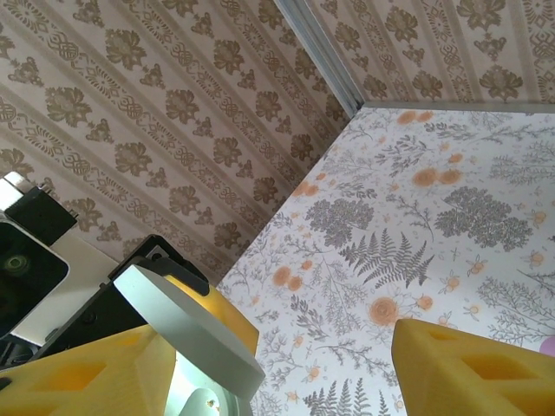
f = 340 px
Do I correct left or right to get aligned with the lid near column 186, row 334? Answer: Hmm, left.
